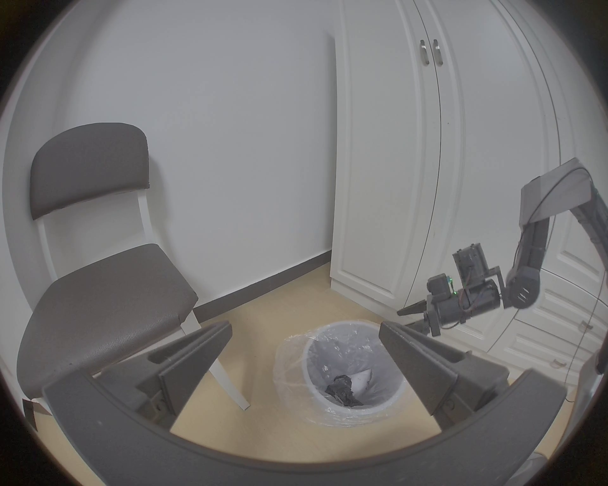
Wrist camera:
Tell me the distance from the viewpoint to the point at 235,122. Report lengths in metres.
Roughly 0.507 m

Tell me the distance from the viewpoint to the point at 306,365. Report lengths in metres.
Roughly 0.287 m

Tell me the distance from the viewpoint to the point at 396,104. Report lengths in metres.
Roughly 0.395 m

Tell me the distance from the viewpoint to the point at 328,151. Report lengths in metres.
Roughly 0.879 m

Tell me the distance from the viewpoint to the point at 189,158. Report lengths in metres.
Roughly 0.449 m

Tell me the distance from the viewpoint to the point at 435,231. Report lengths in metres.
Roughly 0.435 m

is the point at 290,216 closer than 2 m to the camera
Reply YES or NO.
YES

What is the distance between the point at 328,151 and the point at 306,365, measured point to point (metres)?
Roughly 0.999 m

